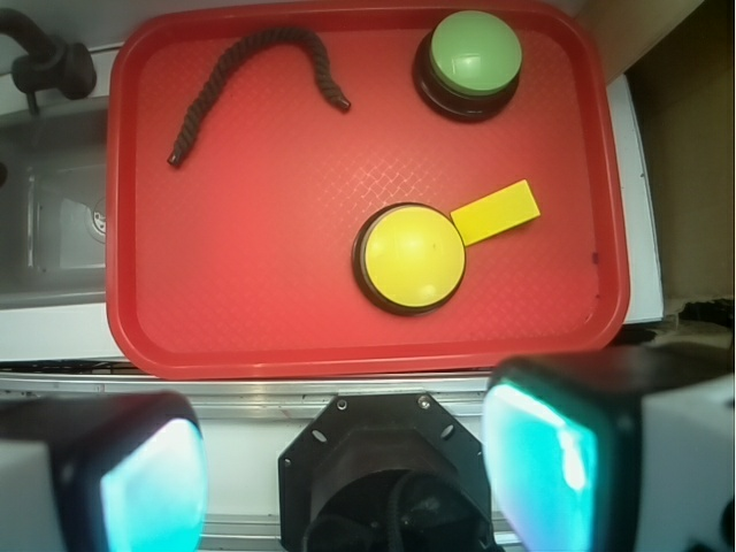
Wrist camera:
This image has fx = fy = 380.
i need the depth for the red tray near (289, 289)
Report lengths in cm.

About 31 centimeters

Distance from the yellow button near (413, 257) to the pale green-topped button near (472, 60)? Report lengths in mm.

About 159 millimeters

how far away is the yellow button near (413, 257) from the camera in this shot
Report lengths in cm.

About 28 centimeters

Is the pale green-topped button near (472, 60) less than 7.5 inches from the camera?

Nope

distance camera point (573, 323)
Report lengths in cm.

About 30 centimeters

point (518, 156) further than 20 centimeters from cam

Yep

